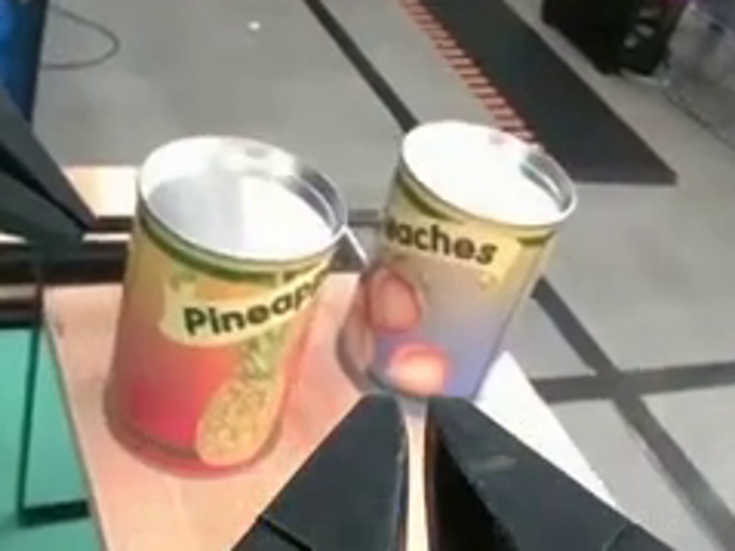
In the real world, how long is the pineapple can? ~11.4 centimetres
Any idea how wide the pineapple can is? ~6.1 centimetres
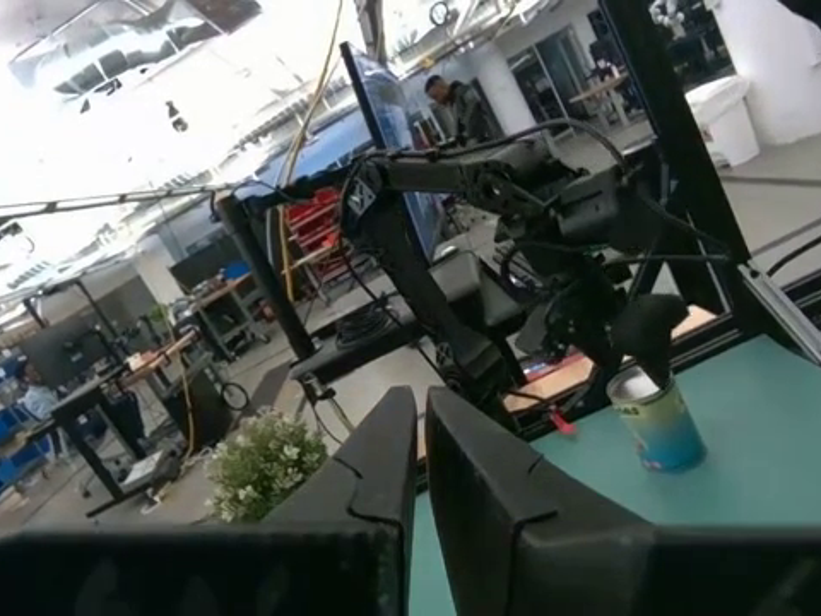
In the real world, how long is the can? ~11.5 centimetres
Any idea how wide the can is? ~6.4 centimetres
